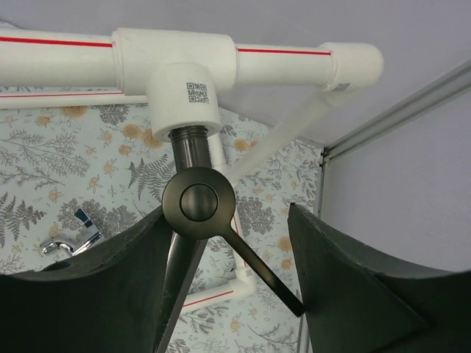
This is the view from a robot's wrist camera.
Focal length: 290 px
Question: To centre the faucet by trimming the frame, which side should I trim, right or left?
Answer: right

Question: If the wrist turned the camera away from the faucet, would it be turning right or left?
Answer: right

